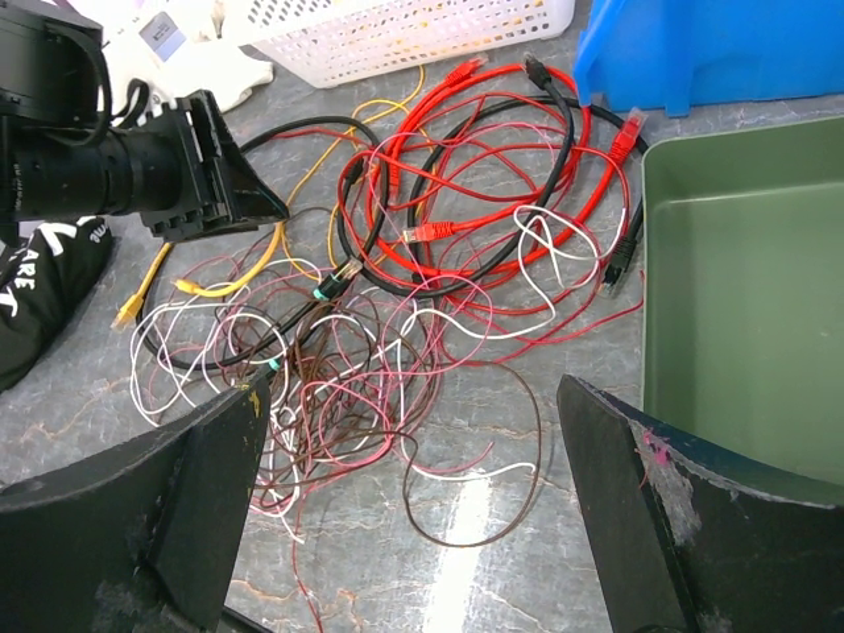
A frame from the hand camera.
<question>Toward which side of the photo does the white basket at (335, 42) have to be moved to sit in line with the gripper?</question>
<answer>Right</answer>
<question>The white basket at (335, 42) is where the green tray at (743, 205) has to end up. Which way does it move, left or right?</question>
<answer>Left</answer>
<question>Horizontal position check: is the white basket at (335, 42) right or left of the blue bin at (675, 56) in the image?</question>
<answer>Left</answer>
<question>The white basket at (335, 42) is where the green tray at (743, 205) needs to go. Does it have to move closer to the camera or farther from the camera?</question>
<answer>Farther</answer>
<question>If we drive the gripper forward 350 mm, do the fingertips stop short of the point where they'd be even with the blue bin at (675, 56)?</question>
<answer>No</answer>
<question>To bring the green tray at (743, 205) over to the blue bin at (675, 56), does the robot need to move it down or up in the image?</question>
<answer>Up</answer>
